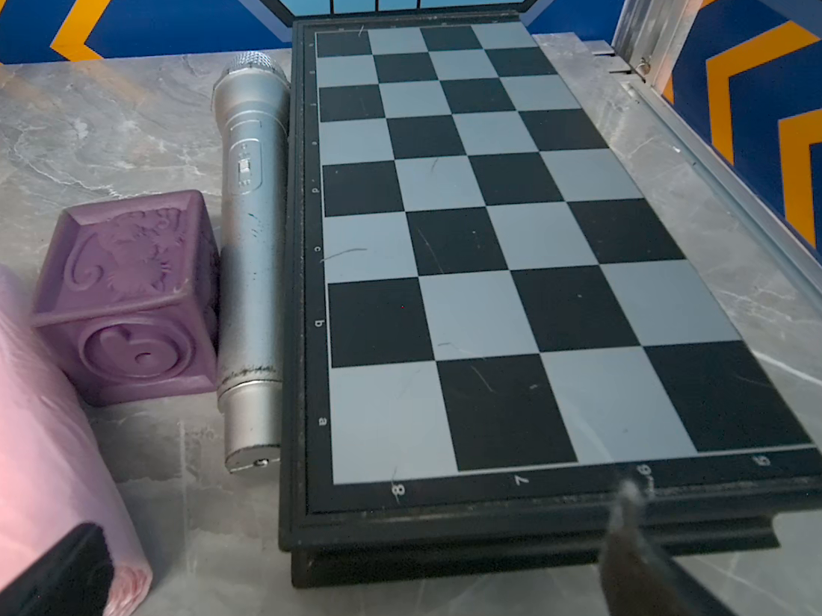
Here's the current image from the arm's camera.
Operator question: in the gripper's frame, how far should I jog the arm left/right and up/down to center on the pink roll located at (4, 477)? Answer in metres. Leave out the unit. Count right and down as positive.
(-0.097, 0.023)
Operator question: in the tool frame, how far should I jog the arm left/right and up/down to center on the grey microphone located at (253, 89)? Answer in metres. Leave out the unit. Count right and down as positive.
(-0.057, -0.045)
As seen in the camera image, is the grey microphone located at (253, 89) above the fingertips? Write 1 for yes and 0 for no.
1
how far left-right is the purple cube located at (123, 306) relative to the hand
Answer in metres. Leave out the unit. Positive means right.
-0.078
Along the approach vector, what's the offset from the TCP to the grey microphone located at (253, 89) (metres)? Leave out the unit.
0.230
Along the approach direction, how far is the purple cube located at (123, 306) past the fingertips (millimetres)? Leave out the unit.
83
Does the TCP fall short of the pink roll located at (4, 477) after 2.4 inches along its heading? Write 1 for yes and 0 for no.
0
